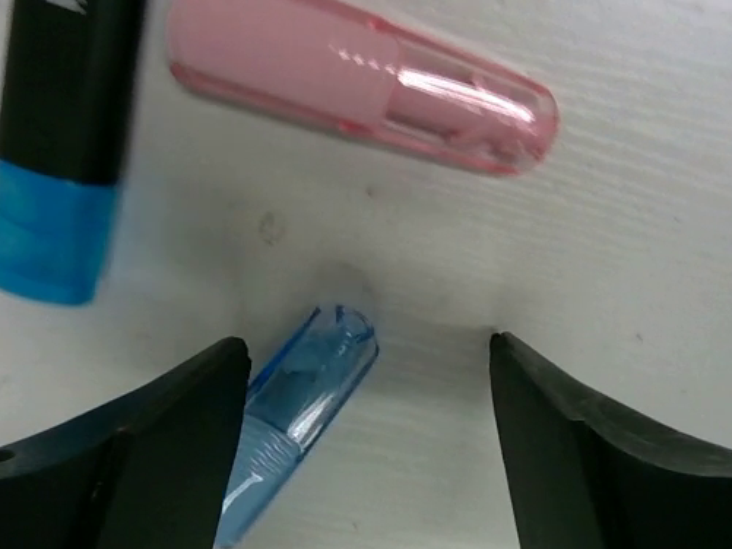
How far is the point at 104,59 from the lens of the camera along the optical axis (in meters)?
0.12

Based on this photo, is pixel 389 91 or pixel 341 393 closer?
pixel 389 91

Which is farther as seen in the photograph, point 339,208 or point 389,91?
point 339,208

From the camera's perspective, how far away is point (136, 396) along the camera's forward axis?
0.10 m

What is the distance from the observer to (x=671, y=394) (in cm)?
15.4

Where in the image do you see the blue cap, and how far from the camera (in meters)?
(297, 415), 0.149 meters

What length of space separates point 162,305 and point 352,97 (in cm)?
7.7

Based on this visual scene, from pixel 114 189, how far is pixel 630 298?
5.11 inches

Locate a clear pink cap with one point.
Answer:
(355, 66)

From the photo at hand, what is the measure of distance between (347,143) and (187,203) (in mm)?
43

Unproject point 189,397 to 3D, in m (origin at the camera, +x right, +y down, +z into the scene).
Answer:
(-0.032, 0.023, 0.107)

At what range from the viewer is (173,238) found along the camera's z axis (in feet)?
0.49

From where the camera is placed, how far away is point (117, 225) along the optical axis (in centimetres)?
14.9

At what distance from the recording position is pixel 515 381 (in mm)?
120

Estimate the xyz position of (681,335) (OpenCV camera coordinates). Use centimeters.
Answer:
(8.3, 1.6, 14.7)

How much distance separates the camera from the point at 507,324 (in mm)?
150

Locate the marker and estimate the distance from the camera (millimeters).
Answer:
(63,94), 124 millimeters

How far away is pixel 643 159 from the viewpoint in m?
0.13

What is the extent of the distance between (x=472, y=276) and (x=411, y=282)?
0.02 meters

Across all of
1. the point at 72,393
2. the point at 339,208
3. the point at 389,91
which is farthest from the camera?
the point at 72,393
